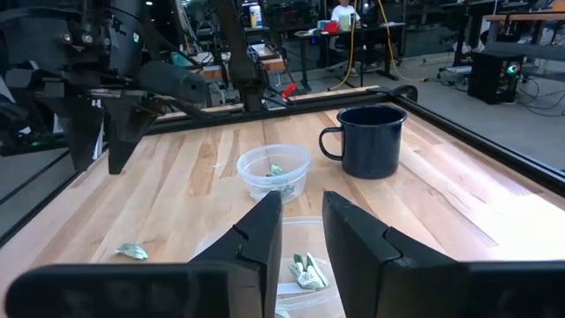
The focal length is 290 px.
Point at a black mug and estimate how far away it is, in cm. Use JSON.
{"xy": [369, 129], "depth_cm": 39.7}
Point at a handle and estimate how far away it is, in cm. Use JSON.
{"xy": [332, 129], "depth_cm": 45.5}
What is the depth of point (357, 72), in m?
4.031
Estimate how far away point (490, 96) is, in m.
2.881
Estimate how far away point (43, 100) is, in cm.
26.7
